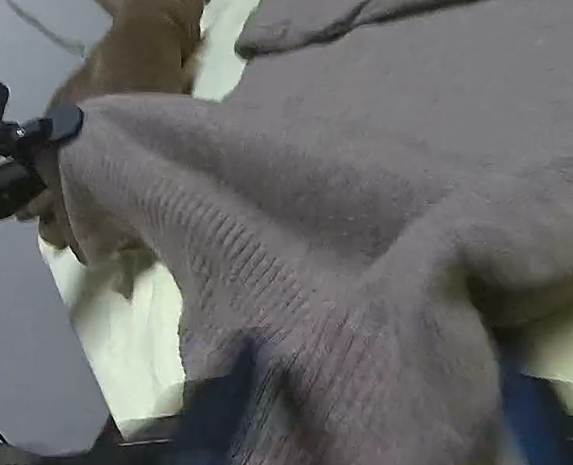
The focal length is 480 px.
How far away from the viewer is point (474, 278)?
0.103 metres

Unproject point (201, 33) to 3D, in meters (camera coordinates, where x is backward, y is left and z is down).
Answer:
(-0.559, 0.115, -0.247)

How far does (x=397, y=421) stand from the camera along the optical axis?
0.100 m

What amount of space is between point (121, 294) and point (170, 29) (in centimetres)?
29.7

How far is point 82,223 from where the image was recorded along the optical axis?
10.39 inches

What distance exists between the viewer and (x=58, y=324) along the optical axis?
1310 millimetres

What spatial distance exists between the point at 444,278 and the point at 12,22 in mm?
1352

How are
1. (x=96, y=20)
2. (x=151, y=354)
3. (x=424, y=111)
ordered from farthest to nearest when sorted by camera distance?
(x=96, y=20), (x=151, y=354), (x=424, y=111)

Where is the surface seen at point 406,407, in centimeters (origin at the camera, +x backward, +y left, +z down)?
(-10.0, -2.6, 4.0)

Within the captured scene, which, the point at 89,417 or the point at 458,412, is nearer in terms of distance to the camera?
the point at 458,412

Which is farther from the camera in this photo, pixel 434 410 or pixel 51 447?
pixel 51 447

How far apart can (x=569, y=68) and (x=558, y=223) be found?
0.253ft

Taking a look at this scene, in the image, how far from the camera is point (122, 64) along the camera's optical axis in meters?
0.427

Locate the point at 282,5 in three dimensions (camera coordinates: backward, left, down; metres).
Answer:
(-0.342, 0.009, -0.176)

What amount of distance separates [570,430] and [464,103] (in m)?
0.133

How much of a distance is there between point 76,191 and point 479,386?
0.752ft

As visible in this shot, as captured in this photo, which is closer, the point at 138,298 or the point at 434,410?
the point at 434,410

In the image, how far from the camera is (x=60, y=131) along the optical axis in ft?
0.845

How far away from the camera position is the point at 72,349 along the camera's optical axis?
53.06 inches

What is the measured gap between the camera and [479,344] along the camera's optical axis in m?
0.098

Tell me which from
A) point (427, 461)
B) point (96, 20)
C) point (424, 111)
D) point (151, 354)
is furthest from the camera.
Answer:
point (96, 20)

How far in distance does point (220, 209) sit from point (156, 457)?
0.352ft

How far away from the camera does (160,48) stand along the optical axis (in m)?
0.447
